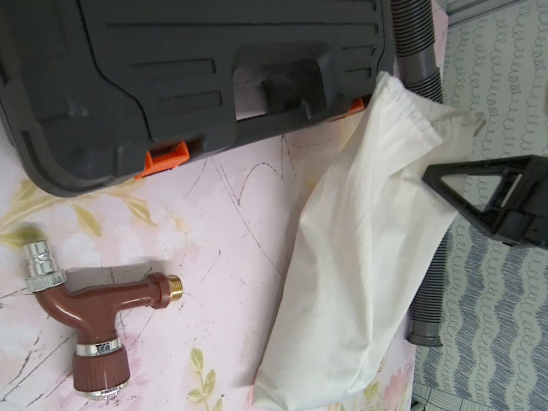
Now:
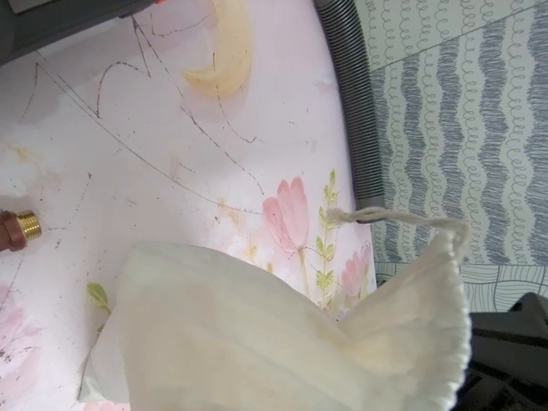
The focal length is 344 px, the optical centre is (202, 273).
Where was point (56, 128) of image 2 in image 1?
[207, 208]
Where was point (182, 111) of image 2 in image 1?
[298, 212]
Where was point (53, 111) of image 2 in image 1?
[209, 193]
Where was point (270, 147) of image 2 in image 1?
hidden
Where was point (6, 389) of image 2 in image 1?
out of view
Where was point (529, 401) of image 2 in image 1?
moved
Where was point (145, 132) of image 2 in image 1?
[267, 224]
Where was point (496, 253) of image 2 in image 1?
out of view
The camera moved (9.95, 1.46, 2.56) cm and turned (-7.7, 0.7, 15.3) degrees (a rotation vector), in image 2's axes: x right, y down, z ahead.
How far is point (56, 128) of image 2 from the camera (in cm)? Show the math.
In image 1: (207, 208)
Lens distortion: small, but non-square pixels can throw off triangulation
Estimated depth: about 28.0 cm
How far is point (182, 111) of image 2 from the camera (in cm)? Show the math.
In image 1: (298, 212)
Lens distortion: small, but non-square pixels can throw off triangulation
Estimated depth: about 36.3 cm
